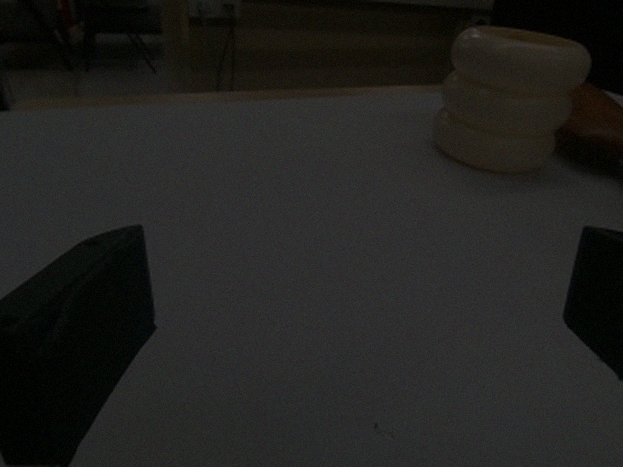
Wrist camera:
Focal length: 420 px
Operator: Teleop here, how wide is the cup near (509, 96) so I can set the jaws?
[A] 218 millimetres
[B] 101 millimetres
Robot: B
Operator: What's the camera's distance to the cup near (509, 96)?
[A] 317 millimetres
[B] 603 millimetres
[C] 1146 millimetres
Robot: A
